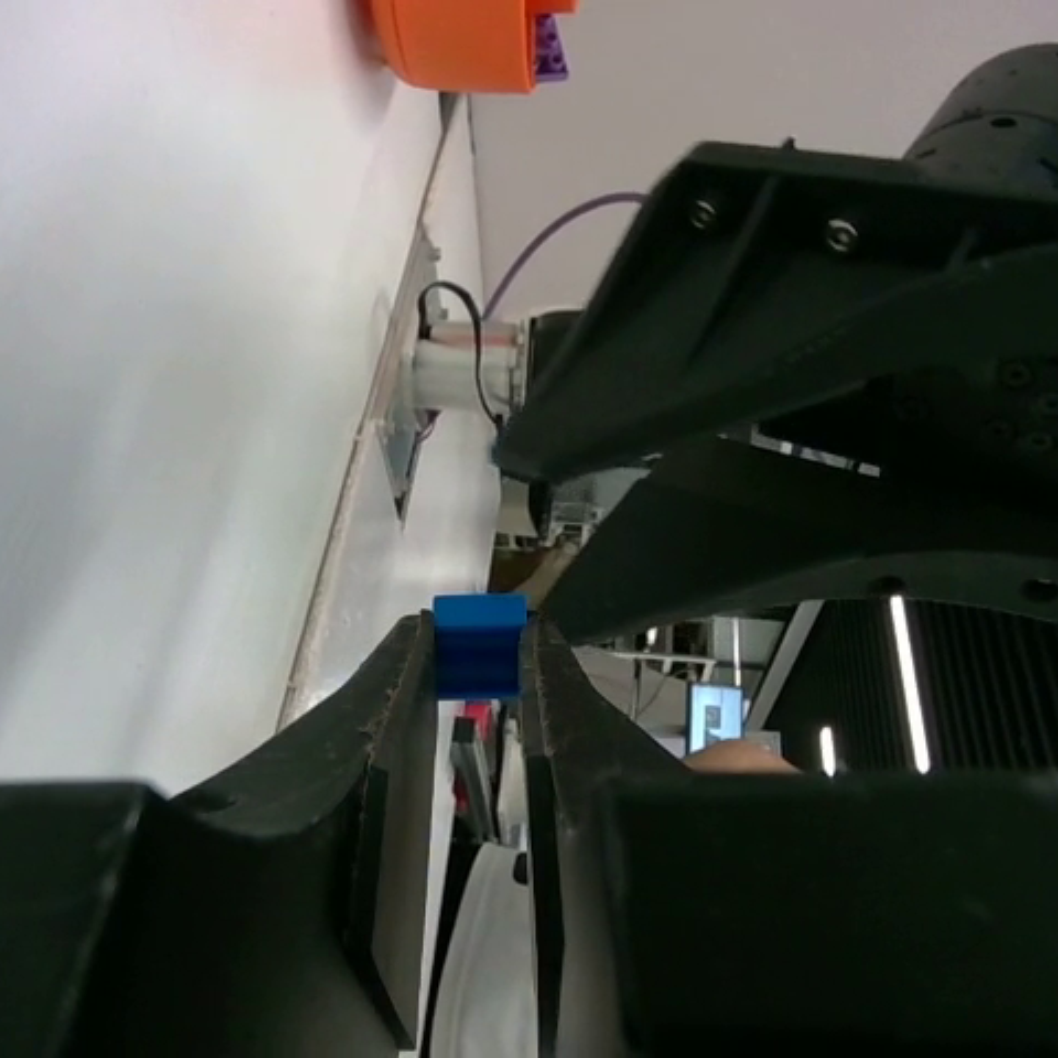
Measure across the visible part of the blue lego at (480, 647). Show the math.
Physical size ≈ 1.8 cm
Endpoints: (480, 596), (480, 699)
Size in the image = 699 - 596 = 103 px
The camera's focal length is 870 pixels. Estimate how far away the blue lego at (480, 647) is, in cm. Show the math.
Depth = focal length · physical size / size in the image = 870 · 1.8 / 103 = 15.2 cm
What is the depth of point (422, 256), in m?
0.654
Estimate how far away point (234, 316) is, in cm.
34.6
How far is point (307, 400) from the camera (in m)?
0.441
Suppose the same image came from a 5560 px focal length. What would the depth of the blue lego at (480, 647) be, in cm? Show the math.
Depth = focal length · physical size / size in the image = 5560 · 1.8 / 103 = 97.2 cm
